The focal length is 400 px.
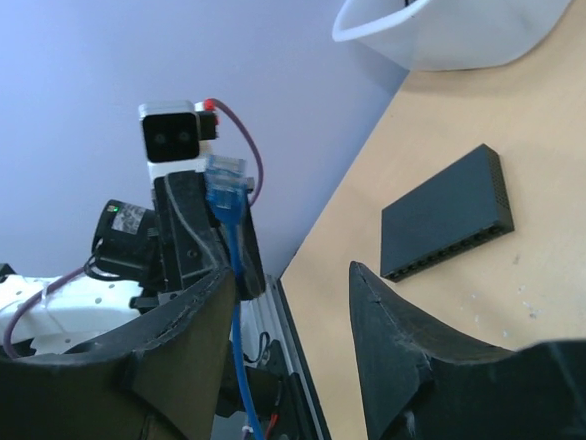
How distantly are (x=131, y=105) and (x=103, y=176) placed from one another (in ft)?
0.442

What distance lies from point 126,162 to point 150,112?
1.472 feet

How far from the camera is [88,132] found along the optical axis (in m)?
0.667

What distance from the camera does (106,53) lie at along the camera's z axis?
2.064ft

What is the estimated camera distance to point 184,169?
0.315 m

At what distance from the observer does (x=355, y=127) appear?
29.39 inches

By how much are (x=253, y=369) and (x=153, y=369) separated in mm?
531

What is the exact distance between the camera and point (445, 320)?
0.381 metres

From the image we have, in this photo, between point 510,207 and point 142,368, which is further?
point 510,207

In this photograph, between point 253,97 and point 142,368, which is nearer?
point 142,368

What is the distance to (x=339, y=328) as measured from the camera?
1.753 feet

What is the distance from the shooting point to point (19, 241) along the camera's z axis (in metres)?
0.715

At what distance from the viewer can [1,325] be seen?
1.357 ft

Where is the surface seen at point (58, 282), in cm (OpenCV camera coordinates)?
(-25.0, 6.7, 42.5)

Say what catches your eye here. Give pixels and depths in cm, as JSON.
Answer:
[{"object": "switch", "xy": [448, 220], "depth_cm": 40.2}]

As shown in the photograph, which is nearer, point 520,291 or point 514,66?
point 520,291

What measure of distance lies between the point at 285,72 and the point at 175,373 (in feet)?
2.203

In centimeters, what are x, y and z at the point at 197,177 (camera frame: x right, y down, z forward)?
(-6.9, -3.1, 28.8)
